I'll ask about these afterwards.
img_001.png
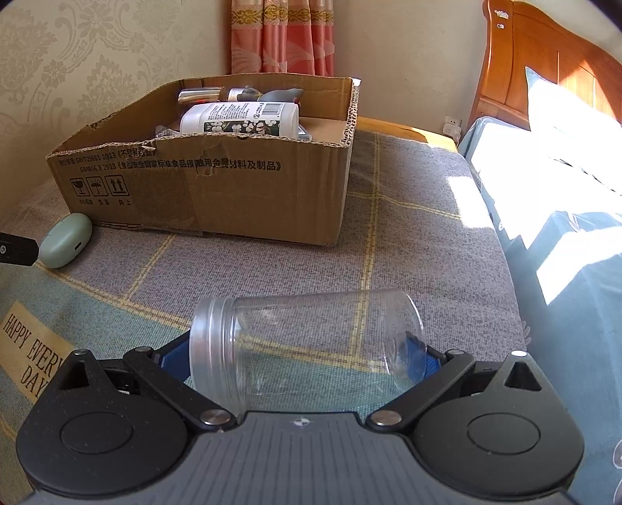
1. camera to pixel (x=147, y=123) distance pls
290 millimetres
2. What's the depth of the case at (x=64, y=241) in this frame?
176 millimetres
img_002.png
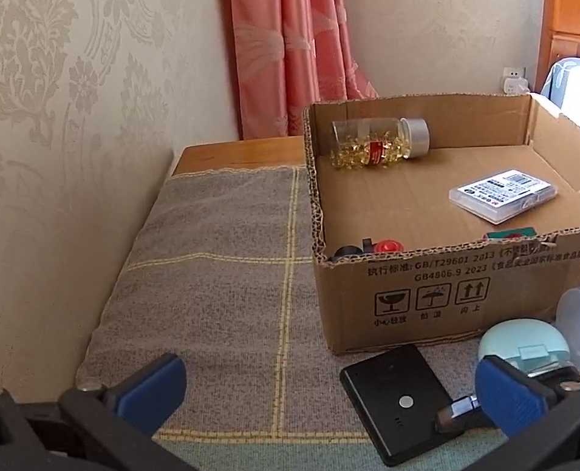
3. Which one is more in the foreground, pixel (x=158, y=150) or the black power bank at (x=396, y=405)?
the black power bank at (x=396, y=405)
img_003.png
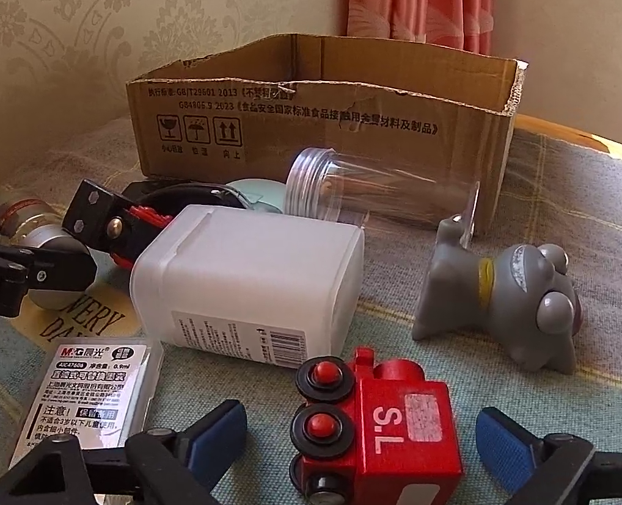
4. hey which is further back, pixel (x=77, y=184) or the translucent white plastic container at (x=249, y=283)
pixel (x=77, y=184)
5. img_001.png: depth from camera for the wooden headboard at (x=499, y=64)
739 millimetres
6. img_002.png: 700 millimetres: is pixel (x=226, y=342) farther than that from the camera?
no
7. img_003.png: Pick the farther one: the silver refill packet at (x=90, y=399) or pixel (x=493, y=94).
pixel (x=493, y=94)
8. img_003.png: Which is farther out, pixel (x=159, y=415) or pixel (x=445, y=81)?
pixel (x=445, y=81)
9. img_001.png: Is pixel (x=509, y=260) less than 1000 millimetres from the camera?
yes
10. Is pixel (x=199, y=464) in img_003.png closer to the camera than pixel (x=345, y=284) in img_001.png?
yes
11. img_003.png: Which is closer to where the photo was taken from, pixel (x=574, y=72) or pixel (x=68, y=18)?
pixel (x=68, y=18)
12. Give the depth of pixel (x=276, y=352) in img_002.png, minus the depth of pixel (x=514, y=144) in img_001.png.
-433 millimetres
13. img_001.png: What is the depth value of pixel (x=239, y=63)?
695 millimetres
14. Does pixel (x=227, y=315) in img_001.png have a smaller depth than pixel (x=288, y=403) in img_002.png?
yes
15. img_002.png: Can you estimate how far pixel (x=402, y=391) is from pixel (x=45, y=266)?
233 millimetres
